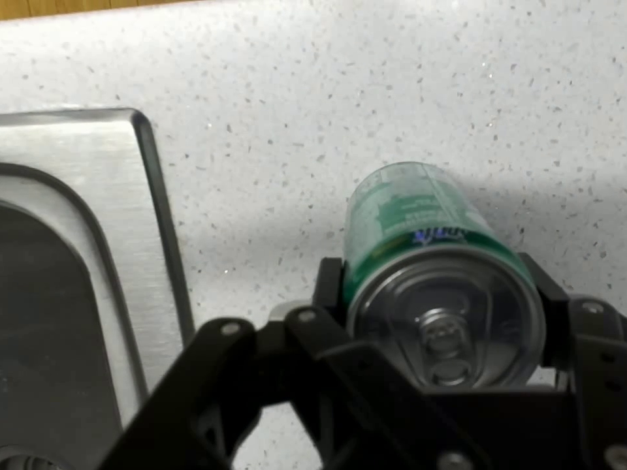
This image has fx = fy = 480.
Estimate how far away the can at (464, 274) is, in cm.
13.2
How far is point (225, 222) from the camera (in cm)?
24.0
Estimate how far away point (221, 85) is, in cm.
22.2
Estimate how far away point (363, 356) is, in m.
0.100
